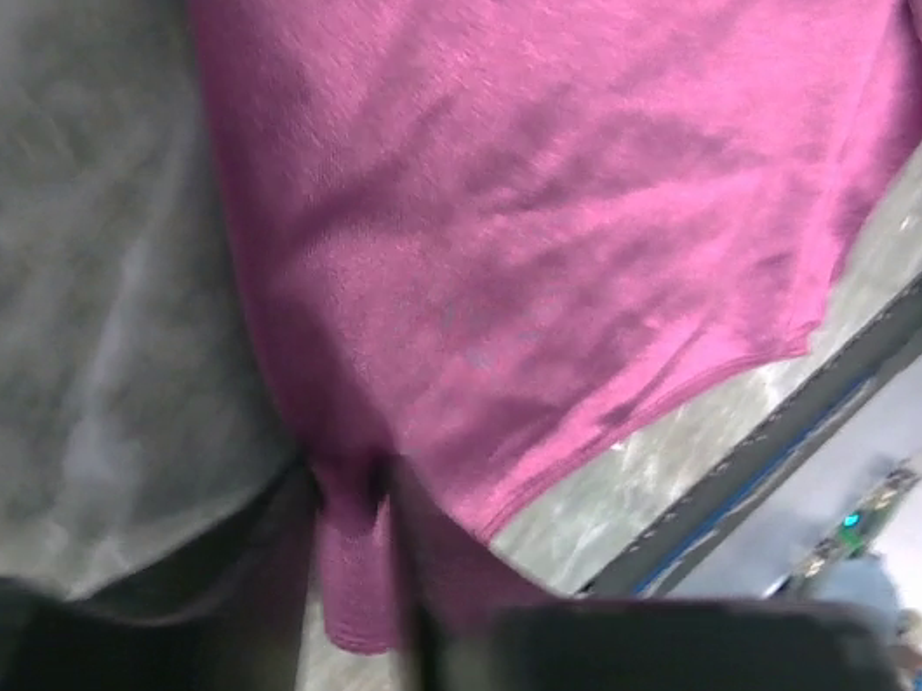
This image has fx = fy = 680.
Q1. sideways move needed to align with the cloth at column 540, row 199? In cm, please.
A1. Right by 3.9cm.

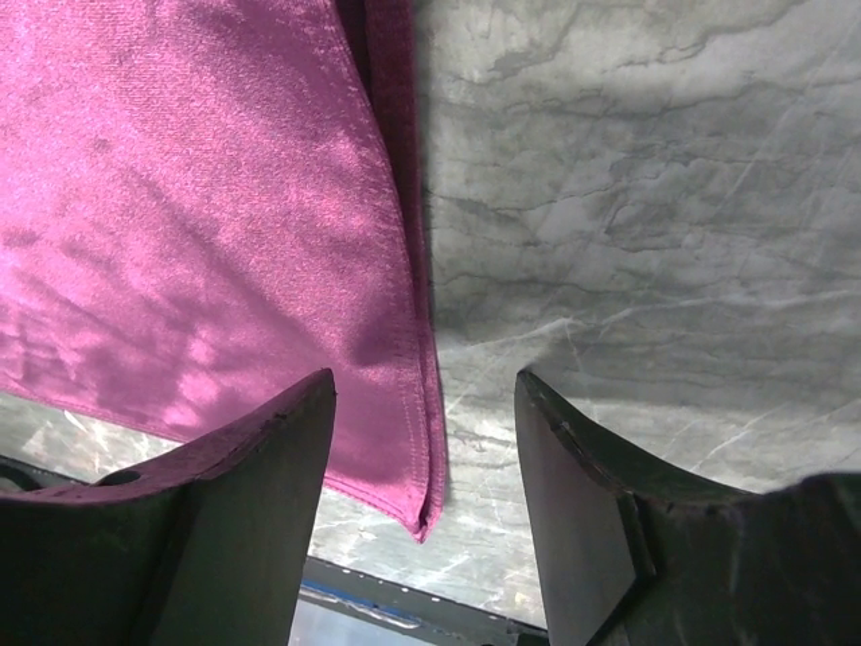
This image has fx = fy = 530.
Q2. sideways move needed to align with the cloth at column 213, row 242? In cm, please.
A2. Left by 5.6cm.

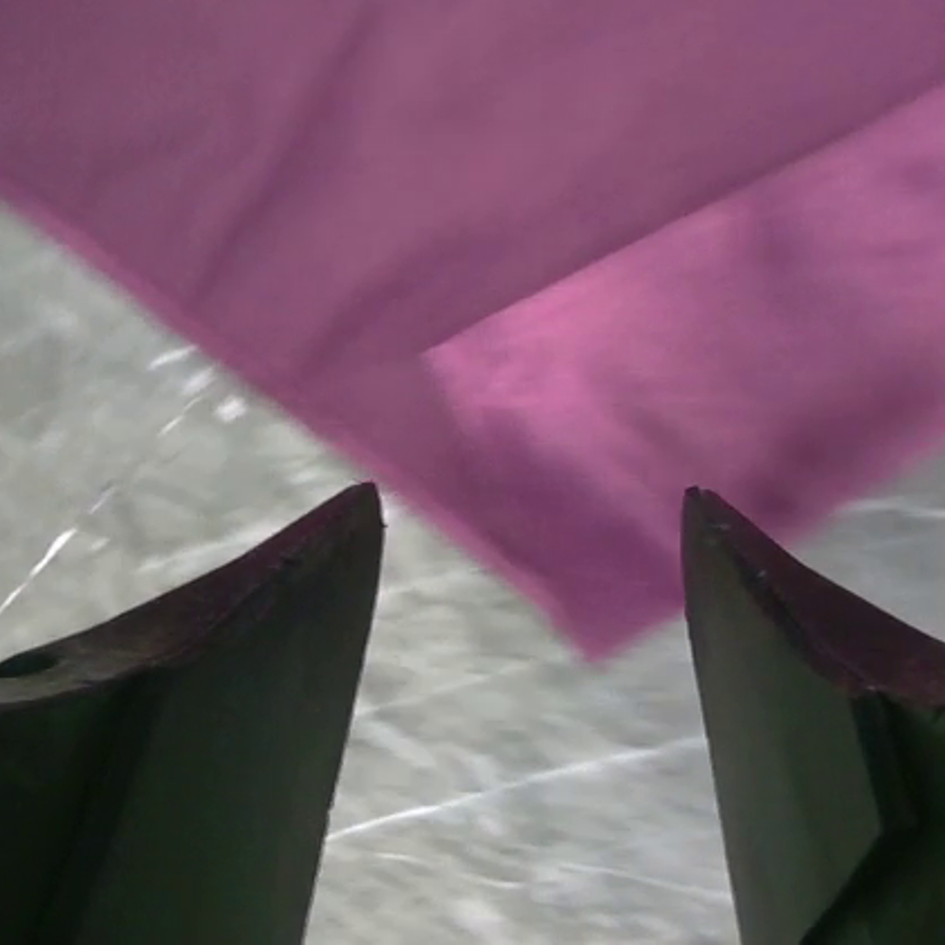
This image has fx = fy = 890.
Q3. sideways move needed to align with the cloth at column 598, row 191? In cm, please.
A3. Right by 1.4cm.

